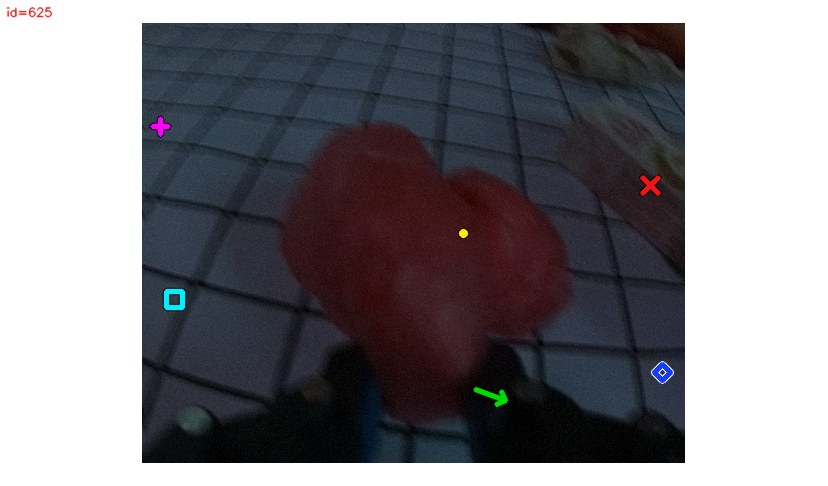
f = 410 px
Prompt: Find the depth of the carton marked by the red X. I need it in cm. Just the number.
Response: 18.3

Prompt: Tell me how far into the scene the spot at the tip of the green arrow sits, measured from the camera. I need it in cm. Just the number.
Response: 7.7

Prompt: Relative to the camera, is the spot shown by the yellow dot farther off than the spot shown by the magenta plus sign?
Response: no

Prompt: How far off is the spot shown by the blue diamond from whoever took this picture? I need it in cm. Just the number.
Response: 14.4

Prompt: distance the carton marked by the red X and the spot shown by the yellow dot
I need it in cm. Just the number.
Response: 14.0

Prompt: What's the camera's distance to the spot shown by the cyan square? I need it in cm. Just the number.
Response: 14.0

